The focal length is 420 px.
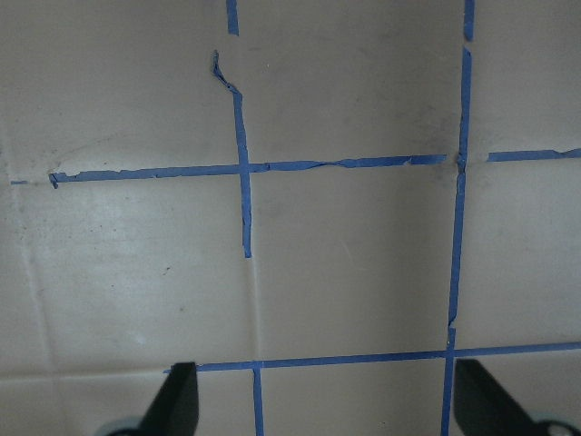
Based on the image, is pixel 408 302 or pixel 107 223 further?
pixel 408 302

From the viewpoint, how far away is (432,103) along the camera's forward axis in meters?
0.444

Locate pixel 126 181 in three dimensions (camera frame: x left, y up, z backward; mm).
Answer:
(182, 37, -451)

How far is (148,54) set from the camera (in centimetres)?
42.1

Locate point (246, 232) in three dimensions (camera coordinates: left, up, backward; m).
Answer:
(0.056, -0.019, -0.470)

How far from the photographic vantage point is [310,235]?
18.67 inches

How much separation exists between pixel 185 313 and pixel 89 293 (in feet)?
0.365

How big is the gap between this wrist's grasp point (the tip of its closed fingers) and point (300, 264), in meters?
0.322

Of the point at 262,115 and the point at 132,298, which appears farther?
the point at 132,298

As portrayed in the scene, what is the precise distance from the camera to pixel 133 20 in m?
0.413

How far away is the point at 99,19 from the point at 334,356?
449 mm

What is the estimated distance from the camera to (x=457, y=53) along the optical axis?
0.432 metres

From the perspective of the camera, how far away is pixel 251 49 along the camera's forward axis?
1.389 feet

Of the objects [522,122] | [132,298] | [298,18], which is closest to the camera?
[298,18]

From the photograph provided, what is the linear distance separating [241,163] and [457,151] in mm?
236

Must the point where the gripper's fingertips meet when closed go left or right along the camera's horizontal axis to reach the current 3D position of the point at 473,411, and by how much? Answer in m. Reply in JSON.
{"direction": "right", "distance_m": 0.045}

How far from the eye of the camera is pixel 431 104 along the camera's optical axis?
444mm

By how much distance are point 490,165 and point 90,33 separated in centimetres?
44.0

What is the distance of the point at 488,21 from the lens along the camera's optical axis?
1.396ft

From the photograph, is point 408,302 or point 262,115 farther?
point 408,302

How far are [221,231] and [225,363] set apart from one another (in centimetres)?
16.8

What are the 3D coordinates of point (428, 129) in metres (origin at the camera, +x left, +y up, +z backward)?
(-0.143, 0.092, -0.450)

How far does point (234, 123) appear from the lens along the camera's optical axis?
44.1 centimetres

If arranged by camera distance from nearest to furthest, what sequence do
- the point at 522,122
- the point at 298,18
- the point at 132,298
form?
the point at 298,18, the point at 522,122, the point at 132,298

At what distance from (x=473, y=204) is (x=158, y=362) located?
414 millimetres

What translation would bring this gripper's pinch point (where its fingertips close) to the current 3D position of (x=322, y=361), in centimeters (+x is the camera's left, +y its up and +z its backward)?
(-2.2, -12.0, -35.4)

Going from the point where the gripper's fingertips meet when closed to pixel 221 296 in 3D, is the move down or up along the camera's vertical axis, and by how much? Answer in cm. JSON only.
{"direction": "down", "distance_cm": 3.5}
